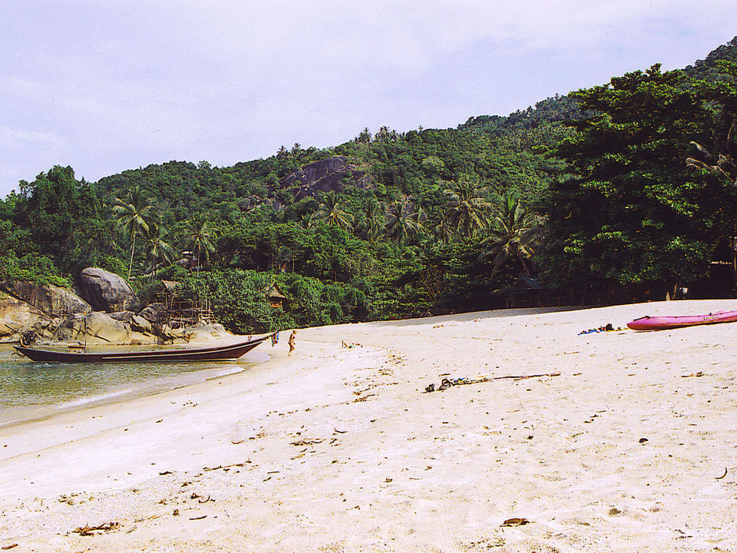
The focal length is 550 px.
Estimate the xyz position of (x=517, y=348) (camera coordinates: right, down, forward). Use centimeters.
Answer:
(420, 202, 1556)

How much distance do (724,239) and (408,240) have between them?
38541 mm

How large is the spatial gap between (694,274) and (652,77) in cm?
1207

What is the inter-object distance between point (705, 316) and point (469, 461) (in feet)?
44.8

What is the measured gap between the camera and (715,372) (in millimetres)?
7810

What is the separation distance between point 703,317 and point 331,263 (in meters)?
39.7

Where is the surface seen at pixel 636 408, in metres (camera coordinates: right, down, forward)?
(3.03, 1.50, 6.25)

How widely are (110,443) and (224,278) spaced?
37455 millimetres

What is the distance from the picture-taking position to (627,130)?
101 ft

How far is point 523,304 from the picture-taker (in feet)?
129

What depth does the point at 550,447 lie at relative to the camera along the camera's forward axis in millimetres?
5142

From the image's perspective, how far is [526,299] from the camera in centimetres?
3933

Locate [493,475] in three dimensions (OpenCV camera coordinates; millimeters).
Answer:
(1021, 1631, 4526)

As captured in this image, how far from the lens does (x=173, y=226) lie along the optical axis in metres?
73.8

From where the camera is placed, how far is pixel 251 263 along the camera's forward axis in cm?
5695

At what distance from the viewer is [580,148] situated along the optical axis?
33.2 metres

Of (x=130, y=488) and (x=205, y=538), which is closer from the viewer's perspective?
(x=205, y=538)

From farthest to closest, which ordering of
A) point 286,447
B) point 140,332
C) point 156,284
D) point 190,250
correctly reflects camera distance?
point 190,250 > point 156,284 > point 140,332 > point 286,447

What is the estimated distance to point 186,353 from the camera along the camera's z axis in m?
25.0

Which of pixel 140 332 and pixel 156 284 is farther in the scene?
pixel 156 284

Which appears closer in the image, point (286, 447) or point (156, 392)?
point (286, 447)

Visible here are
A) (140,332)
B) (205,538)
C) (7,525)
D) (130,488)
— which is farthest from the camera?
(140,332)

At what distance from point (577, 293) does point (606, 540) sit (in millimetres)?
36013
